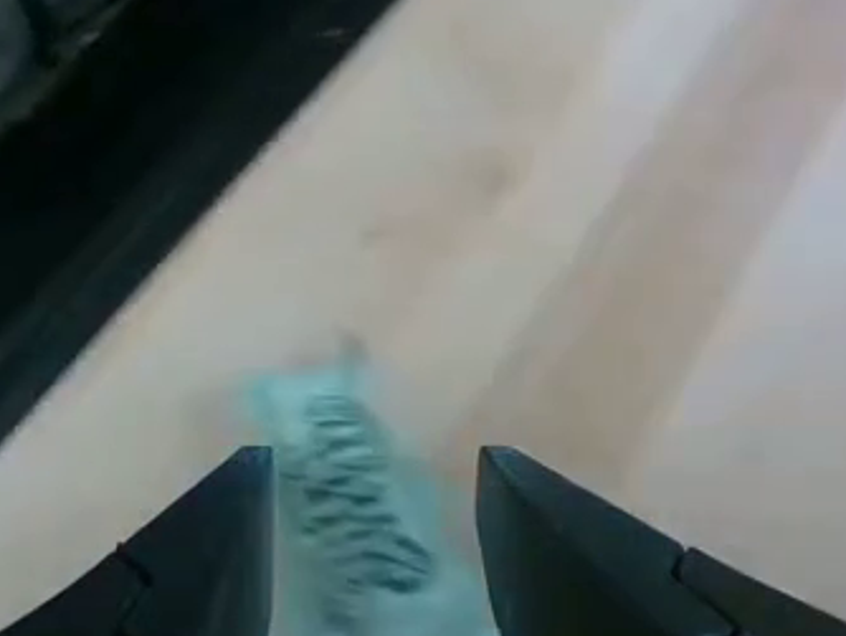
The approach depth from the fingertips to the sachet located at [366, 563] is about 7 millimeters.
